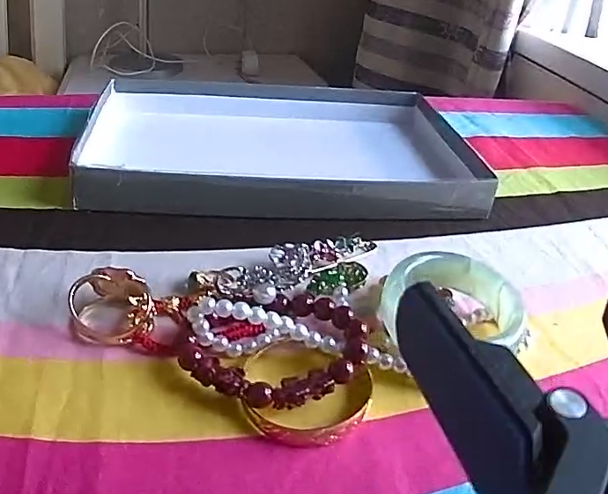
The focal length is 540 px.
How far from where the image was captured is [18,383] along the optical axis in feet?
0.693

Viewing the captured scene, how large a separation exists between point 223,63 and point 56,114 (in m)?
0.680

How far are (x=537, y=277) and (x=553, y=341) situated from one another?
6.0 centimetres

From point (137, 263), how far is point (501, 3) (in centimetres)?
65.1

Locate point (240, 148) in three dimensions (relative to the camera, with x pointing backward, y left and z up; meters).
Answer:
(-0.426, 0.051, 0.079)

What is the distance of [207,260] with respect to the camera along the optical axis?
12.12 inches

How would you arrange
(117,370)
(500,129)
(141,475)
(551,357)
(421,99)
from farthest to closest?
(500,129) > (421,99) > (551,357) > (117,370) > (141,475)

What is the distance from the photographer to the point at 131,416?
0.213 metres

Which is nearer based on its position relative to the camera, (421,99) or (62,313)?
(62,313)

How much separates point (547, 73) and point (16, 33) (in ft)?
3.331

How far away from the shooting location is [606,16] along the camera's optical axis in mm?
800

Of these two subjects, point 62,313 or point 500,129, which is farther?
point 500,129

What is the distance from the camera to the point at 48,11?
3.075 feet

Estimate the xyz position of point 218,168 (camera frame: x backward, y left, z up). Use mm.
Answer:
(-395, 63, 58)

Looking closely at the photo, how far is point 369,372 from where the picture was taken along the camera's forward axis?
0.800ft

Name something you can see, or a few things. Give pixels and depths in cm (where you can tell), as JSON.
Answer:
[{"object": "dark red bead bracelet", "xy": [263, 375]}, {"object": "white pearl strand", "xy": [263, 327]}, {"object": "gold bangle", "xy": [312, 436]}, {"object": "striped cloth", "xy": [87, 485], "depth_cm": 18.2}, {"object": "grey tray", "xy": [281, 190], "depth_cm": 33.8}, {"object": "pale green jade bangle", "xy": [457, 296]}]

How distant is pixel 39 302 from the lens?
0.255m

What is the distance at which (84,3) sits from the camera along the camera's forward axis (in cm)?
98.0
